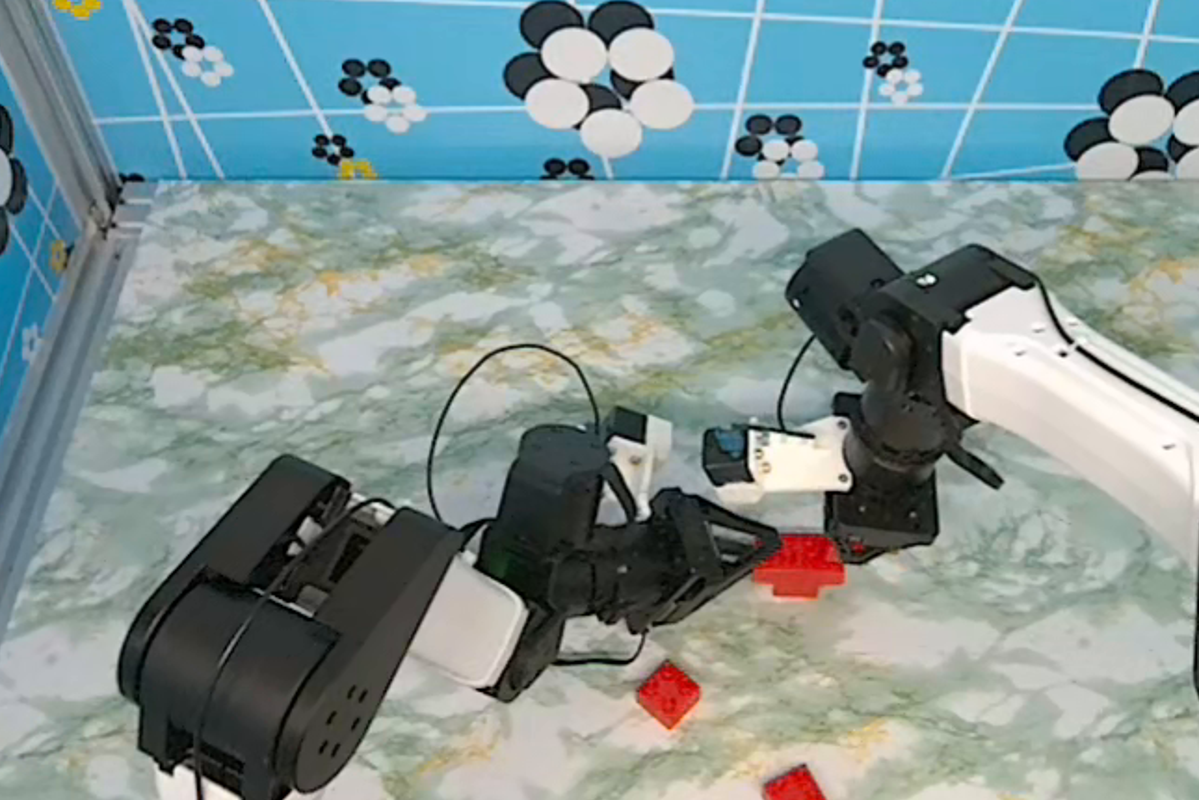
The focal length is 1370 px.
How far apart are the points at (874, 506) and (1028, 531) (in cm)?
22.1
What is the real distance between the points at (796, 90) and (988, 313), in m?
0.539
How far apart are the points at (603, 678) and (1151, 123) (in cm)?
69.6
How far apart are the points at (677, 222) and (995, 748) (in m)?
0.522
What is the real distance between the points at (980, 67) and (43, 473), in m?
0.836
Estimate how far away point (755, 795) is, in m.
0.886
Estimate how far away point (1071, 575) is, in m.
0.988
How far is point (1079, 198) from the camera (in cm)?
123.6
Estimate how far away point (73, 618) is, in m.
0.974
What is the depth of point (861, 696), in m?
0.933
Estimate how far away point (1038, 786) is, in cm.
89.4
